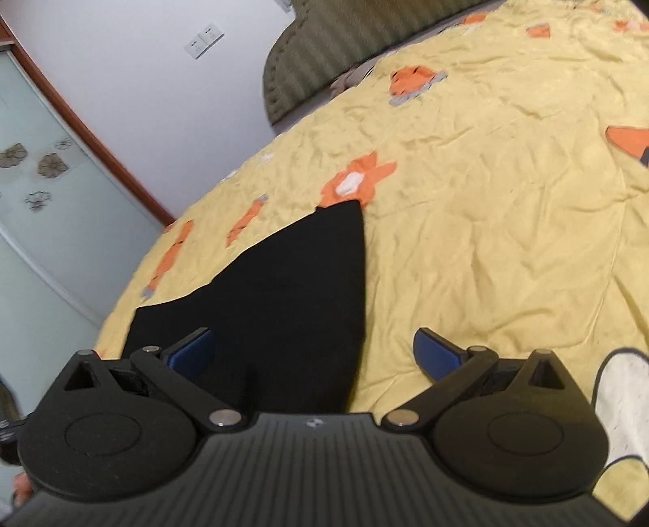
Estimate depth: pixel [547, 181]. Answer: 15.0 cm
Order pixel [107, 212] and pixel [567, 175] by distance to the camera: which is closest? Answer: pixel [567, 175]
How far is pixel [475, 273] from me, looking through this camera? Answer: 15.1 cm
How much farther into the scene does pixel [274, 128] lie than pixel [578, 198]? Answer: 110.8 cm
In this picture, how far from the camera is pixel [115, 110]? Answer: 104.3 cm
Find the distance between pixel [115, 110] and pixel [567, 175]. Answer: 161.5 cm
